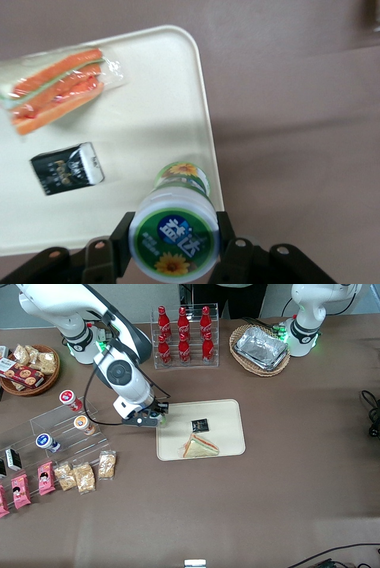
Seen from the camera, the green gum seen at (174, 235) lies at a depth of 5.0 inches.
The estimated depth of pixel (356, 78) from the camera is 10.1 inches.
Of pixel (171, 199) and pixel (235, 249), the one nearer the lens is pixel (235, 249).
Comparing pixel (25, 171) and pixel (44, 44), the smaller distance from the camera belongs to pixel (44, 44).
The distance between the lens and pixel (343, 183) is 11.4 inches.
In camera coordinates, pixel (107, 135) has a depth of 11.7 inches.
